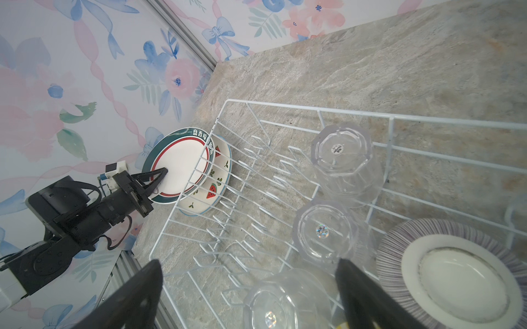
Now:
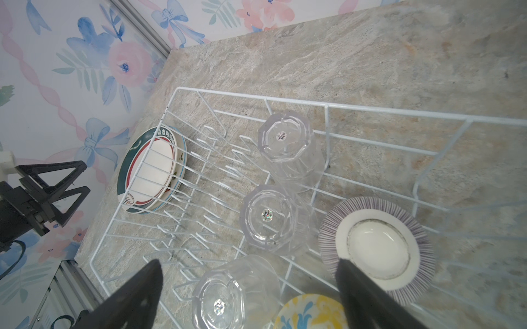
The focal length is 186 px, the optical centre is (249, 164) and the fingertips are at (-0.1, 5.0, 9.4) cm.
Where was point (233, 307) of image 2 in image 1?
[286, 323]
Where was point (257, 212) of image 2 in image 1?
[309, 226]
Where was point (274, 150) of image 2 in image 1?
[329, 163]
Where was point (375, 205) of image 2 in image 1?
[454, 230]
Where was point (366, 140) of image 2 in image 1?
[437, 154]
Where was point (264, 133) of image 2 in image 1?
[318, 146]
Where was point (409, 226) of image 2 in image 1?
[504, 261]
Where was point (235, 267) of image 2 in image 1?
[285, 280]
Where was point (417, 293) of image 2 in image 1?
out of view
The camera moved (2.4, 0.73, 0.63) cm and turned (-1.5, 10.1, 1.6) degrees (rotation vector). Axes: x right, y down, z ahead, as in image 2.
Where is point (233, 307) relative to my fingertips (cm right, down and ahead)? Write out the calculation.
In image 1: (286, 323)
Lens distortion: small
Corrected for the turn = (286, 323) rotated by (1.5, -10.1, -1.6) degrees = (256, 311)
Disparity in x = 256 - 233 = 23 px
Pixels from centre = 256 - 249 = 7 px
Depth = (focal length × move right - pixels from centre × move ahead) / disparity = (186 × 2.4 - 7 × 0.63) / 23 = (446.4 - 4.41) / 23 = 441.99 / 23 = 19.2 cm
Right of the camera ≈ -1.5 cm
Down from the camera ≈ 13.9 cm
From the fingertips = (right, down, depth) - fingertips = (-1.5, 13.9, 19.2) - (-0.1, 5.0, 9.4) = (-1.4, 8.9, 9.8) cm
Between the fingers? no
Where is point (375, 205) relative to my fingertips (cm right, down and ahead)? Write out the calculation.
In image 1: (454, 230)
Lens distortion: small
Corrected for the turn = (454, 230) rotated by (1.5, -10.1, -1.6) degrees = (393, 211)
Disparity in x = 393 - 375 = 18 px
Pixels from centre = 393 - 249 = 144 px
Depth = (focal length × move right - pixels from centre × move ahead) / disparity = (186 × 2.4 - 144 × 0.63) / 18 = (446.4 - 90.72) / 18 = 355.68 / 18 = 19.8 cm
Right of the camera ≈ 13.6 cm
Down from the camera ≈ 4.1 cm
From the fingertips = (right, down, depth) - fingertips = (13.6, 4.1, 19.8) - (-0.1, 5.0, 9.4) = (13.7, -0.9, 10.4) cm
Between the fingers? no
